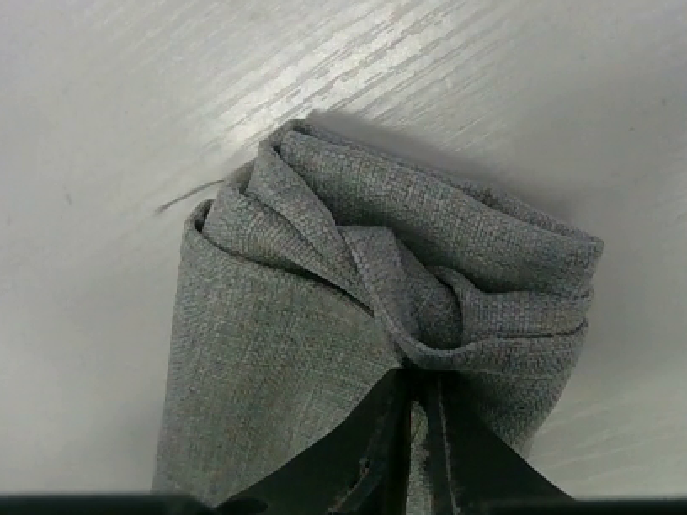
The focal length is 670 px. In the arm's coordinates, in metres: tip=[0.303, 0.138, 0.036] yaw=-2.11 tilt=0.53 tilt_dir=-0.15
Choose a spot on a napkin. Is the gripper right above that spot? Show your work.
Napkin: pixel (322, 327)
Going straight down, the gripper lands at: (419, 383)
Offset right in the picture ≈ -0.021 m
Offset up in the picture ≈ 0.012 m
Picture right, in the arm's axes = (cos(yaw), sin(yaw)) = (cos(-2.11), sin(-2.11)) = (-0.513, -0.858)
Picture up, in the arm's axes = (-sin(yaw), cos(yaw)) = (0.858, -0.513)
Move = offset right × picture right + offset up × picture up = -0.021 × (-0.513, -0.858) + 0.012 × (0.858, -0.513) = (0.021, 0.012) m
Target = tip + move = (0.303, 0.138) + (0.021, 0.012) = (0.324, 0.150) m
Length of the move = √(0.021² + 0.012²) = 0.024 m
Lined up (within 0.02 m)? 0.024 ≥ 0.02, so no
